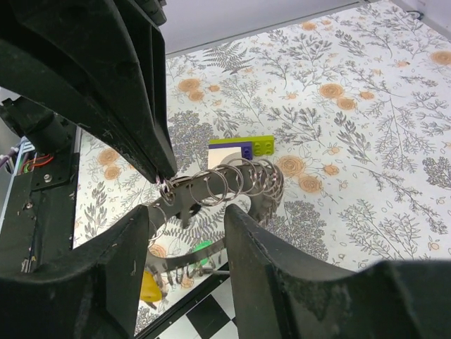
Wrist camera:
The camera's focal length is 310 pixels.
Operator: If I poke the right side of the yellow key located at (150,289), as seen in the image, does it move closer to the block located at (262,141)?
Robot: No
Operator: If you trim the photo inward from its right edge, which gets cut off first, the block located at (262,141) or the yellow key located at (150,289)?
Robot: The block
Operator: If you slide a card upward over the picture from the bottom, which of the yellow key located at (150,289) or the block located at (262,141) disappears sooner?
Robot: The yellow key
